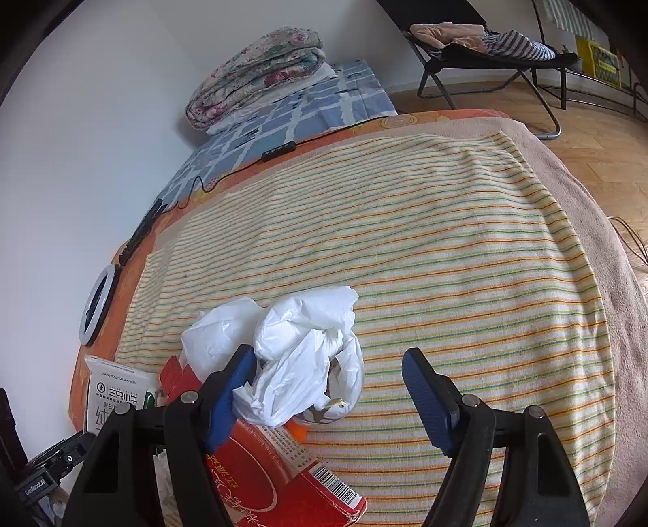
Measured from the camera, the farther of the small cup at pixel 328,408 and the spot at pixel 459,151 is the spot at pixel 459,151.
Measured from the camera, the farther of the red box at pixel 278,482 and the spot at pixel 308,103 is the spot at pixel 308,103.
Measured from the camera, the farther of the spot at pixel 211,163 and the crumpled white plastic bag at pixel 301,356 is the spot at pixel 211,163.
Measured from the camera, the farther of the spot at pixel 442,281 and the spot at pixel 437,371 is the spot at pixel 442,281.
From the lens, the spot at pixel 367,432 is about 12.6 centimeters away.
